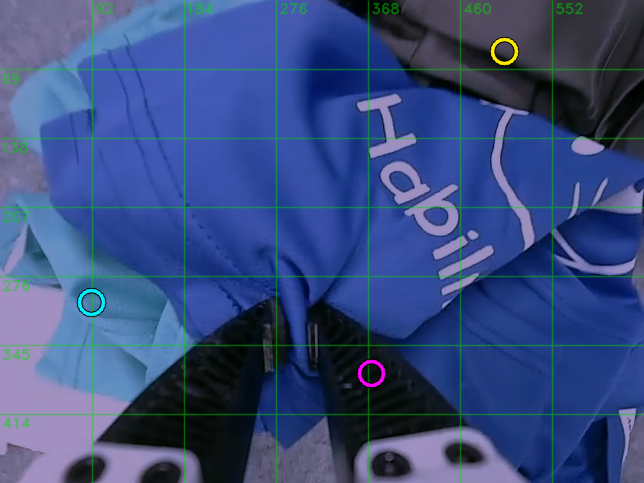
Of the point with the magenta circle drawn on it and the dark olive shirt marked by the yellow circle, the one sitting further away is the dark olive shirt marked by the yellow circle.
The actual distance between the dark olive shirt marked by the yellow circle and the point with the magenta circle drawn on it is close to 14.3 centimetres.
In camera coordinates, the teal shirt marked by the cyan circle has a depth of 15.9 centimetres.
